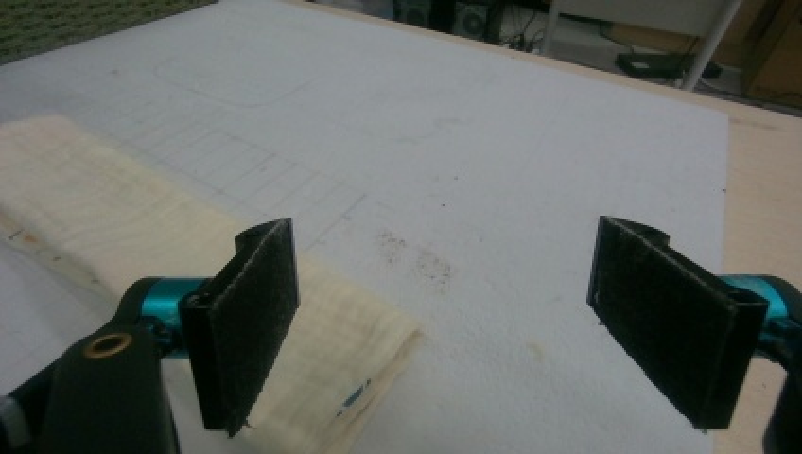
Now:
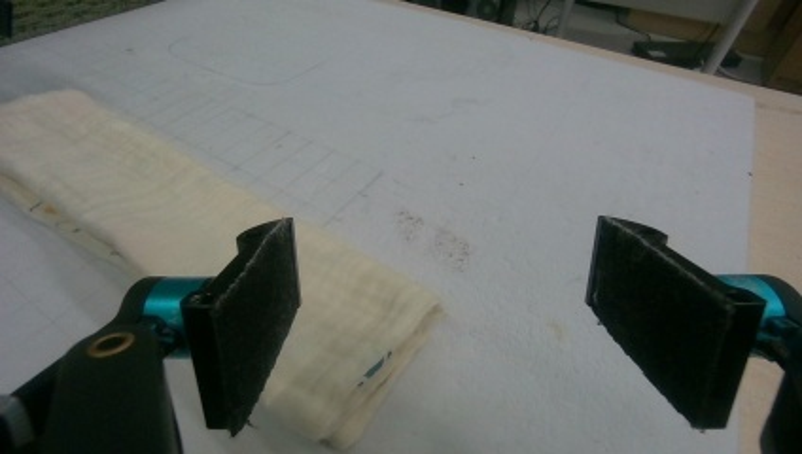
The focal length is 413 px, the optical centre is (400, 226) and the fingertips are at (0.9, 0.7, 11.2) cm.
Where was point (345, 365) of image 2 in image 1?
[324, 394]
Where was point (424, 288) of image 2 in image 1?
[405, 312]
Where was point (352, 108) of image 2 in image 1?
[337, 129]
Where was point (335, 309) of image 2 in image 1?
[316, 336]
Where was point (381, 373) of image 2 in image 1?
[360, 401]
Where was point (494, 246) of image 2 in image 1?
[475, 267]
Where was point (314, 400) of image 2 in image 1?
[293, 430]
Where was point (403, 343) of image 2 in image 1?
[383, 369]
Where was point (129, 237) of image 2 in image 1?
[110, 265]
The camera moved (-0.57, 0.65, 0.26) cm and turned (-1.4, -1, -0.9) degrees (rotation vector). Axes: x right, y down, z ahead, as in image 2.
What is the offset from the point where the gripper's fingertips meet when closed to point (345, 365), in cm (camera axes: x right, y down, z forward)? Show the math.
Match in image 1: (324, 394)
Lens distortion: small
Corrected for the turn = (324, 394) rotated by (1.4, 1, 0.9) degrees = (330, 381)
Shift in y = 381 − 365 = 16 px
Pixels from centre = 381 − 226 = 155 px
Depth = (focal length × move down − pixels from centre × move ahead) ÷ shift = (413 × 0.65 − 155 × 0.26) ÷ 16 = (268.45 − 40.3) ÷ 16 = 228.15 ÷ 16 = 14.3 cm
Right of the camera = (x − centre x) × depth ÷ focal length = (345 − 400) × 14.3 ÷ 413 = -1.9 cm
Down from the camera = (y − centre y) × depth ÷ focal length = (365 − 226) × 14.3 ÷ 413 = 4.8 cm
Offset = (right, down, depth) − fingertips = (-1.9, 4.8, 14.3) − (0.9, 0.7, 11.2) = (-2.8, 4.1, 3.1) cm
If I closed now, would that point be between the fingertips? no
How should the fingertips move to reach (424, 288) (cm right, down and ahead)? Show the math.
Match in image 1: (405, 312)
Lens distortion: small
Corrected for the turn = (405, 312) rotated by (1.4, 1, 0.9) degrees = (411, 302)
Shift in y = 302 − 288 = 14 px
Pixels from centre = 302 − 226 = 76 px
Depth = (focal length × move down − pixels from centre × move ahead) ÷ shift = (413 × 0.65 − 76 × 0.26) ÷ 14 = (268.45 − 19.76) ÷ 14 = 248.69 ÷ 14 = 17.8 cm
Right of the camera = (x − centre x) × depth ÷ focal length = (424 − 400) × 17.8 ÷ 413 = 1.0 cm
Down from the camera = (y − centre y) × depth ÷ focal length = (288 − 226) × 17.8 ÷ 413 = 2.7 cm
Offset = (right, down, depth) − fingertips = (1.0, 2.7, 17.8) − (0.9, 0.7, 11.2) = (0.1, 2.0, 6.6) cm
If I closed now, would that point be between the fingertips? no
